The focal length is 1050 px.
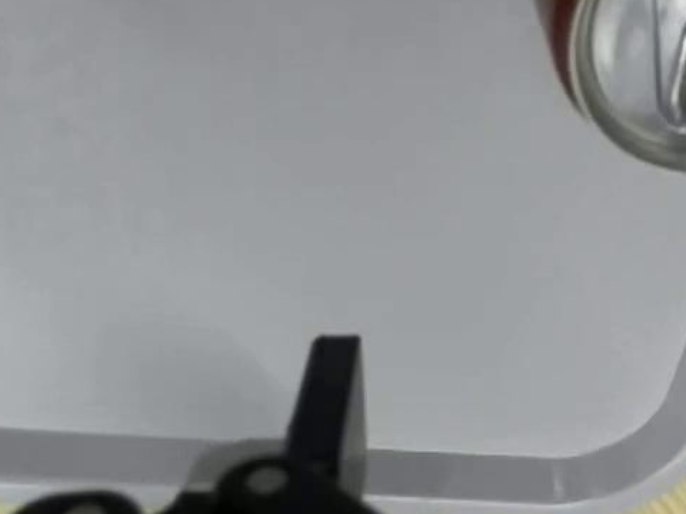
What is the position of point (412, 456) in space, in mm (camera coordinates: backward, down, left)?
(-371, 71, -25)

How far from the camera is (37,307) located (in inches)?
13.38

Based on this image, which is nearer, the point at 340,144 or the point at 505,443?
the point at 340,144

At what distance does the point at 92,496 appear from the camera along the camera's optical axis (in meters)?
0.115

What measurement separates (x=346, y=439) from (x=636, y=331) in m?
0.232

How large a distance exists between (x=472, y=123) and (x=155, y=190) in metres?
0.095

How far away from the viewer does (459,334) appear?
345 mm

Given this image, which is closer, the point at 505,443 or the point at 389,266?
the point at 389,266

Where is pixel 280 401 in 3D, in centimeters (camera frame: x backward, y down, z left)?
(-36.2, 5.0, 2.1)

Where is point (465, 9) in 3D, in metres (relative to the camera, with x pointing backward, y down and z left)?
(-0.280, -0.067, -0.033)

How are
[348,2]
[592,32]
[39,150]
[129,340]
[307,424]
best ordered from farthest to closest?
[129,340] → [39,150] → [348,2] → [592,32] → [307,424]

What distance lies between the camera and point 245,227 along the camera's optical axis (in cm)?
32.2

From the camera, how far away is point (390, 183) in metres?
0.312

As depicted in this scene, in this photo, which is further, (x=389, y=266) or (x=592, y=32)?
(x=389, y=266)

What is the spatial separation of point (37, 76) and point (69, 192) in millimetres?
37

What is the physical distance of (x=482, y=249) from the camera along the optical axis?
1.065 feet

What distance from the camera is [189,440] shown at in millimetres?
370

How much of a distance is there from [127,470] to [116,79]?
14.0 centimetres

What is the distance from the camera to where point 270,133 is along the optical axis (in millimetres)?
303

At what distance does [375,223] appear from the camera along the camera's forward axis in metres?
0.320

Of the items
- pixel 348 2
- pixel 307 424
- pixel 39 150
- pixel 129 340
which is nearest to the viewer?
pixel 307 424

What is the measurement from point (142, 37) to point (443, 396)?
15.6 centimetres

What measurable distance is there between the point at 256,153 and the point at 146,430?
0.117 meters
